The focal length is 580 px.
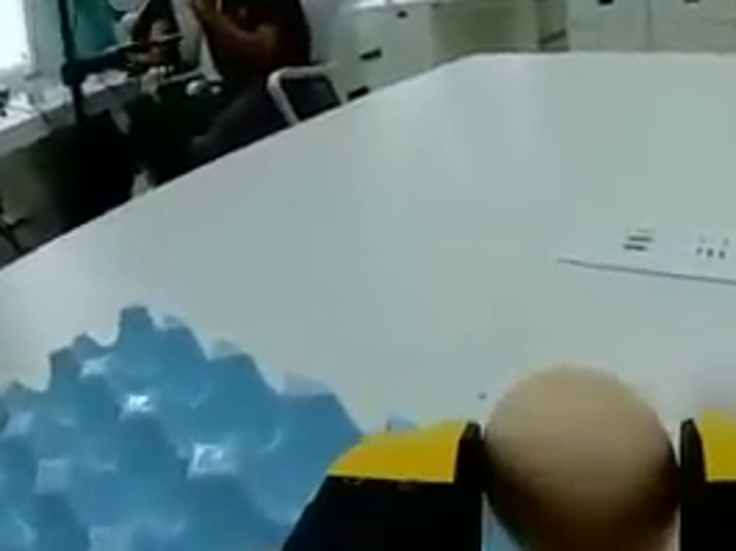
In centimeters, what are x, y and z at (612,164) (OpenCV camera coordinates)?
(18.4, -8.3, 40.8)

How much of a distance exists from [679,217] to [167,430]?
30.0 cm

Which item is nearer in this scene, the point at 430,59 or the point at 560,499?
the point at 560,499

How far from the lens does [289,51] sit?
1880 millimetres

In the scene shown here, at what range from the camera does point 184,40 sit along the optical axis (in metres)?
2.420

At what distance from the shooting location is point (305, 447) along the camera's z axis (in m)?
0.191

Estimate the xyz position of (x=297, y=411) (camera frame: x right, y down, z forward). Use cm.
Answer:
(-2.7, 4.7, 20.2)

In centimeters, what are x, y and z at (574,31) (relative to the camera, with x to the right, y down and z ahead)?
(88.9, -108.6, 231.9)

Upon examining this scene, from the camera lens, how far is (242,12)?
1.886 m

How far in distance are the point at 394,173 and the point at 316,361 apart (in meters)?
0.254

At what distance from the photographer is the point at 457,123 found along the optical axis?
1.945 feet

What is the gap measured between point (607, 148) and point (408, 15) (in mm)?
2765

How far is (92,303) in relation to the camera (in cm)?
39.0

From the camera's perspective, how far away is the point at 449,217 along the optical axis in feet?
1.280

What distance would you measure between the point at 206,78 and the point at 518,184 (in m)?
1.981

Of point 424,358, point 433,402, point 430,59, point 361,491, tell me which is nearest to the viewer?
point 361,491

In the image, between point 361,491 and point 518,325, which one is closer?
point 361,491

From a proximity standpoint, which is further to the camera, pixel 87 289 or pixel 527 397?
pixel 87 289

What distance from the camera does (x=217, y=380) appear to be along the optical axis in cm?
23.2

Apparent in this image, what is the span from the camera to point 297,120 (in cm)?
173.4

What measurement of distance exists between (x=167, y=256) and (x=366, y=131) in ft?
0.949

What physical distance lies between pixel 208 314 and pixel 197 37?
7.977ft

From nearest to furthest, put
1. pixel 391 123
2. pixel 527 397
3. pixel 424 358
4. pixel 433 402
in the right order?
pixel 527 397
pixel 433 402
pixel 424 358
pixel 391 123
